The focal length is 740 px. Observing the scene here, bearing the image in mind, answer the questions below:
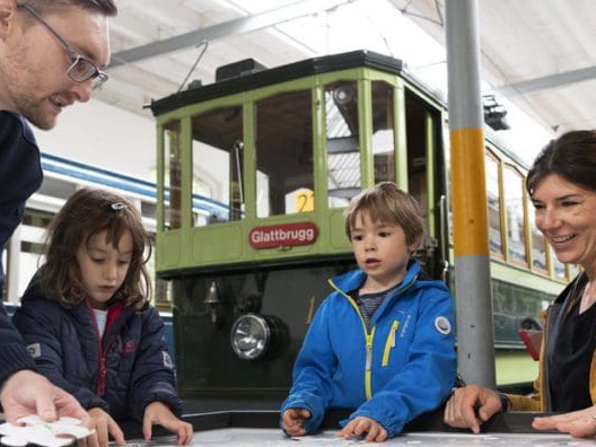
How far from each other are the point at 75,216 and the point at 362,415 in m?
0.91

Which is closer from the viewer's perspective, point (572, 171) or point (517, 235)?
point (572, 171)

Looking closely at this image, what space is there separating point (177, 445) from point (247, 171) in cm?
236

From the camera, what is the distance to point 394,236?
193cm

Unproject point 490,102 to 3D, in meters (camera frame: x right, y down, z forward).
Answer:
(1.28, -0.80, 4.91)

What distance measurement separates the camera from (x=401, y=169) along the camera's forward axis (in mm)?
3418

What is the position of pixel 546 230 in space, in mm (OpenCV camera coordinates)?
(561, 17, 1650)

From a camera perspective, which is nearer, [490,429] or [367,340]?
[490,429]

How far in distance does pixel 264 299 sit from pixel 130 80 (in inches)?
265

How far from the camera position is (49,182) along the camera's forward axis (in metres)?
4.69

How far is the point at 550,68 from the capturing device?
915 cm

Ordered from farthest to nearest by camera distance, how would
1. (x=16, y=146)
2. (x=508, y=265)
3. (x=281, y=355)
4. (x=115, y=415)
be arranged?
(x=508, y=265) > (x=281, y=355) > (x=115, y=415) > (x=16, y=146)

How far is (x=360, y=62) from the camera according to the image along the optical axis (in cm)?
349

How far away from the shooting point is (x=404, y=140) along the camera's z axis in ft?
11.5

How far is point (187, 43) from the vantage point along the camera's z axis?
788cm

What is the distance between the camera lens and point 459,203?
8.65ft

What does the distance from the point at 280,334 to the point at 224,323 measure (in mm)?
349

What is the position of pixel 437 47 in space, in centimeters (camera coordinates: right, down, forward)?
(152, -191, 812)

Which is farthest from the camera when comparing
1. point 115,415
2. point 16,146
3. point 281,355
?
point 281,355

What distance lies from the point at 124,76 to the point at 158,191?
5.74 m

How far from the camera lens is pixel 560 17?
26.1ft

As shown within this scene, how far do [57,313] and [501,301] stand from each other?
114 inches
